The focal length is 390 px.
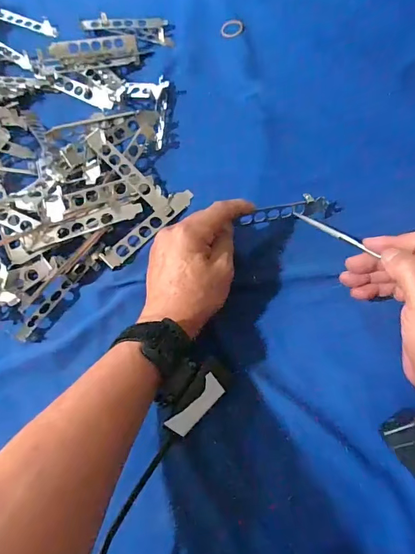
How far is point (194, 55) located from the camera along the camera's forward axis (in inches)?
20.56

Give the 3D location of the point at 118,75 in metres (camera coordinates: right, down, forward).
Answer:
(-0.116, -0.262, 0.506)

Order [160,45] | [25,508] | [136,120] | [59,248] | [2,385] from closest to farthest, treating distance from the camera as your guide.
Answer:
[25,508] < [2,385] < [59,248] < [136,120] < [160,45]

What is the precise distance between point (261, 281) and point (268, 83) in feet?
0.892

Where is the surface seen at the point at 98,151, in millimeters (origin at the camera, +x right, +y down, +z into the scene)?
(-118, -136, 421)

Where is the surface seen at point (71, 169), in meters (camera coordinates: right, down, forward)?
(-0.147, -0.115, 0.419)

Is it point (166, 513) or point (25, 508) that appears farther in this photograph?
point (166, 513)

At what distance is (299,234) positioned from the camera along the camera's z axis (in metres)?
0.392

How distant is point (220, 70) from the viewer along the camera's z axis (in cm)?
50.5

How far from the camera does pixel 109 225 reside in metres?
0.395

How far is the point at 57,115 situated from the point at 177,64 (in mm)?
171

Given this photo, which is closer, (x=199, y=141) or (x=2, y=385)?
(x=2, y=385)

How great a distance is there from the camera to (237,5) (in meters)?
0.558

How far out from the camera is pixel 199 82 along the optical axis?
498 millimetres

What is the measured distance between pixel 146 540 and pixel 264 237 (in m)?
0.278

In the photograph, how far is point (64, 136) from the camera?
1.418 ft

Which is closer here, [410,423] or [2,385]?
[410,423]

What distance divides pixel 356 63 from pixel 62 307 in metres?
0.464

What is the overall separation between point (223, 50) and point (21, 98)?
27.2 cm

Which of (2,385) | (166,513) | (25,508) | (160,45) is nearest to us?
(25,508)

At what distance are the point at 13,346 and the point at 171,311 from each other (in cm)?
16.9

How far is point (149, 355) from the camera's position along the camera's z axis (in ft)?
0.906

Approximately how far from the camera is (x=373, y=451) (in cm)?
30.3
